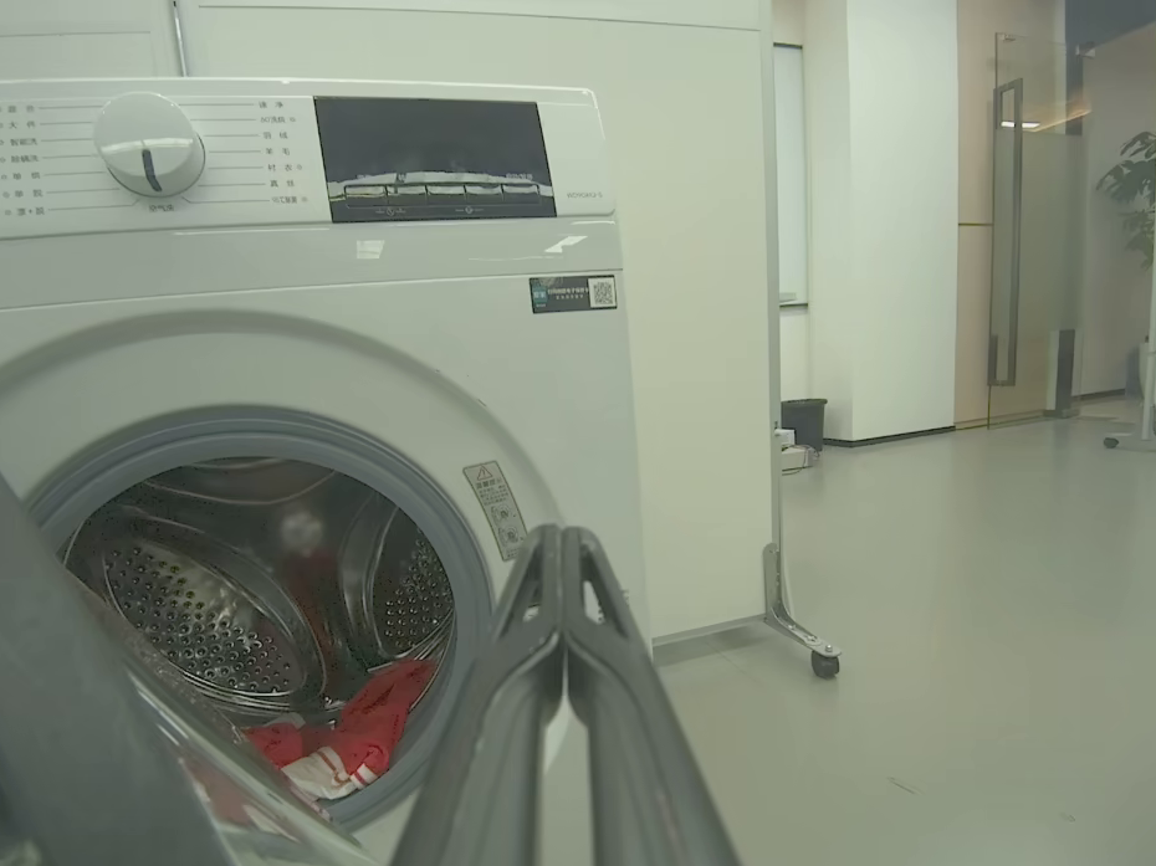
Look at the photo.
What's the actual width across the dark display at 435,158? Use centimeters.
It measures about 8.0 centimeters.
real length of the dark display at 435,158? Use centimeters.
Around 14.5 centimeters long.
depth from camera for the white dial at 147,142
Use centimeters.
It's about 33.9 centimeters away.
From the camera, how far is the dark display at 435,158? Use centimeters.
Depth: 39.3 centimeters.
